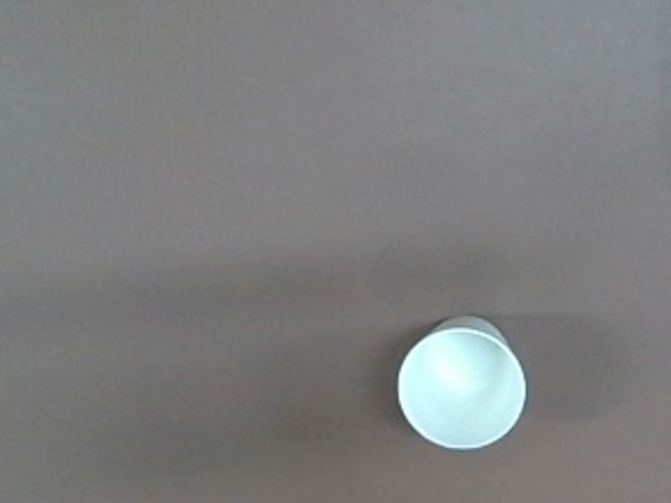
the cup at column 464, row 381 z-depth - 579 mm.
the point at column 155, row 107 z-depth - 620 mm.
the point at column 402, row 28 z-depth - 584 mm.
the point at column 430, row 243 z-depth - 600 mm.
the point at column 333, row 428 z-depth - 630 mm.
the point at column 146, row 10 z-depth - 612 mm.
